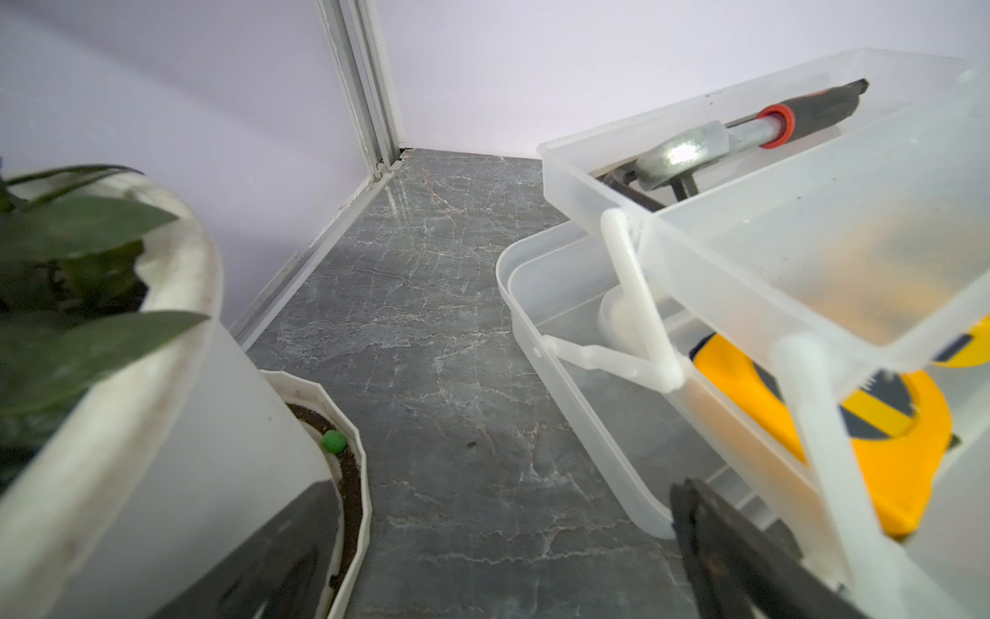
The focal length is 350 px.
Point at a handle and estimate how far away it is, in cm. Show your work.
Location: (809, 112)
Edge pixels: (807, 95), (820, 129)
Apparent size = √((820 − 807)² + (129 − 95)²) = 36 px
Physical size ≈ 1.6 cm
Depth = focal length × physical size / apparent size = 350 × 1.6 / 36 = 15.6 cm
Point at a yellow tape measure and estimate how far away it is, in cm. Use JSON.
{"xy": [898, 420], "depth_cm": 9.5}
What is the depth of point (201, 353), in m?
0.07
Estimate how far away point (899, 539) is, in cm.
8.4
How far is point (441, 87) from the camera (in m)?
0.40
